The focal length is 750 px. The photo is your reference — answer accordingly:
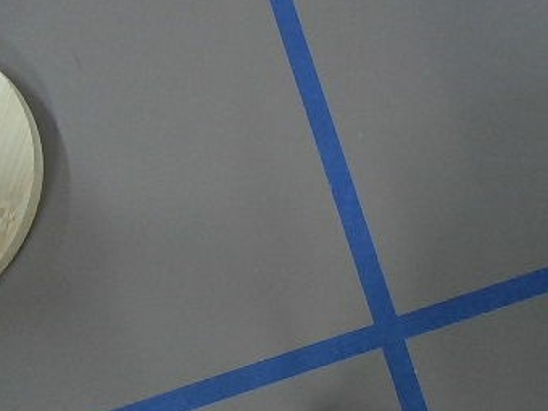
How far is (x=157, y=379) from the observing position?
31.9 centimetres

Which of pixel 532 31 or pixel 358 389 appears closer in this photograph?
pixel 358 389

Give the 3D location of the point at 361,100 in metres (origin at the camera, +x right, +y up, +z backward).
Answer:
(0.039, 0.047, -0.331)

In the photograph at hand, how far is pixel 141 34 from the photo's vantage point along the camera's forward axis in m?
0.350

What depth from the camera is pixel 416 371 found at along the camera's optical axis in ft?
1.004

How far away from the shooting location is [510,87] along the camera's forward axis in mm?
324

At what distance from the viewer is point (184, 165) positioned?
0.335 m

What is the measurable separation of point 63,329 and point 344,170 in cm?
13.6

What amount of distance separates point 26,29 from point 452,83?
19.3cm

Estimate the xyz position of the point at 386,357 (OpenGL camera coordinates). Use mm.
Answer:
(47, -63, -309)

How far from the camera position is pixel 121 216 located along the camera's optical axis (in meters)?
0.334

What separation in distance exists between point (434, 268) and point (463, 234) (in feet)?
0.063

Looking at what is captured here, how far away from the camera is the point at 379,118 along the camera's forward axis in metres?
0.329

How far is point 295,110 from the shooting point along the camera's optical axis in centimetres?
33.4

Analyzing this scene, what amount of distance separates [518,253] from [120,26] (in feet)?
0.671

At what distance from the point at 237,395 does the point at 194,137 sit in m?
0.113

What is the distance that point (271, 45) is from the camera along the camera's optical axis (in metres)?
0.341

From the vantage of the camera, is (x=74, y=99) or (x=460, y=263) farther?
(x=74, y=99)

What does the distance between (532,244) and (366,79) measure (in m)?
0.103

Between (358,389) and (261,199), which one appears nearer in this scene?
(358,389)

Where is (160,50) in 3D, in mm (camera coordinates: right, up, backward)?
(-50, 70, -347)
